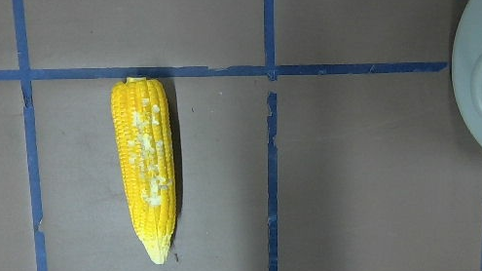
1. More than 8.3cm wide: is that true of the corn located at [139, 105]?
Nope
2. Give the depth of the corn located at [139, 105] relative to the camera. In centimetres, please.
40.1cm from the camera.
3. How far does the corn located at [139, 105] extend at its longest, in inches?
Best guess, 7.2in.
